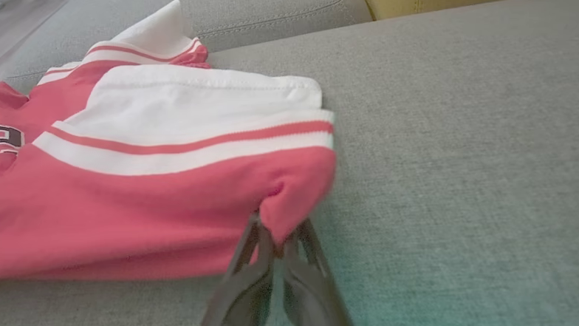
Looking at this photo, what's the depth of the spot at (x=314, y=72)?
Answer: About 23.5 centimetres.
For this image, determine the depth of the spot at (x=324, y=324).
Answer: About 6.4 centimetres.
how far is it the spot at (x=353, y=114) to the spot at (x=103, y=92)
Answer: About 13.1 centimetres.
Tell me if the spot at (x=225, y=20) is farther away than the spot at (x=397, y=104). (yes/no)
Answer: Yes.
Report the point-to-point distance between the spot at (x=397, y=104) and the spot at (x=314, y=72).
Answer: About 6.6 centimetres.
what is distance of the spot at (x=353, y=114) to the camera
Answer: About 19.0 centimetres.
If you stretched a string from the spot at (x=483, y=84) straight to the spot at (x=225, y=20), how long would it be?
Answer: About 36.7 centimetres.
